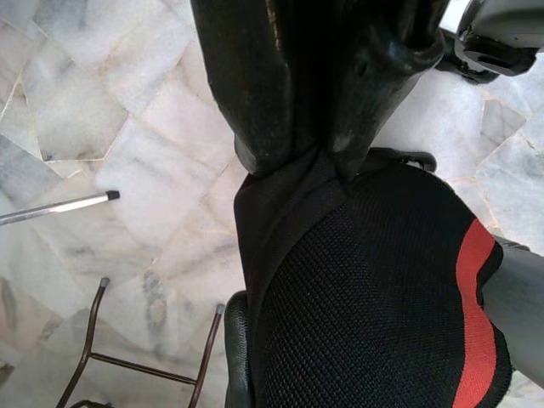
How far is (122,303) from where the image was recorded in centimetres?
109.9

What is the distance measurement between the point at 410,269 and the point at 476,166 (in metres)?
0.768

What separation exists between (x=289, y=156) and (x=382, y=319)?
1.66 inches

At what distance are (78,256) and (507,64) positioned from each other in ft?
3.713

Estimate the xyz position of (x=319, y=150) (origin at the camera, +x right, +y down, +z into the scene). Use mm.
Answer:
(11, -14, 78)

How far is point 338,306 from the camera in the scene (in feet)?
0.240

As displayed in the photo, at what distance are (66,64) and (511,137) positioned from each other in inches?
41.06

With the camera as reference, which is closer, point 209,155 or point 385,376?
point 385,376

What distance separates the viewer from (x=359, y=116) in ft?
0.214

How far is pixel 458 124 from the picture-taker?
2.310ft

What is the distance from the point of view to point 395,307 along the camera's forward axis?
0.259ft

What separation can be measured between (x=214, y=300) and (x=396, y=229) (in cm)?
101.5

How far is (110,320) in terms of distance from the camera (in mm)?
1135

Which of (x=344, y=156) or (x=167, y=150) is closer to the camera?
(x=344, y=156)

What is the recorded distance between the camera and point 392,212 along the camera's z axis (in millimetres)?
92

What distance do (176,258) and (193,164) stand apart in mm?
300

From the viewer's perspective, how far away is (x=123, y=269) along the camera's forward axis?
1043 millimetres

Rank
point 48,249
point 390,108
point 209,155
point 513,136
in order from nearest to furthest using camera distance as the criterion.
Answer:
point 390,108 → point 513,136 → point 209,155 → point 48,249

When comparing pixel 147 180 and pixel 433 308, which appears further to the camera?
pixel 147 180

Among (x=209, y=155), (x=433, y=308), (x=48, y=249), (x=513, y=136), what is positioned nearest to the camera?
(x=433, y=308)

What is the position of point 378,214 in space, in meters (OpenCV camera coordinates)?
(0.027, 0.001, 0.087)

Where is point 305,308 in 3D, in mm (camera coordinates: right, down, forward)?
(7, 21, 74)

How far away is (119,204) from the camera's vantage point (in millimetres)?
954
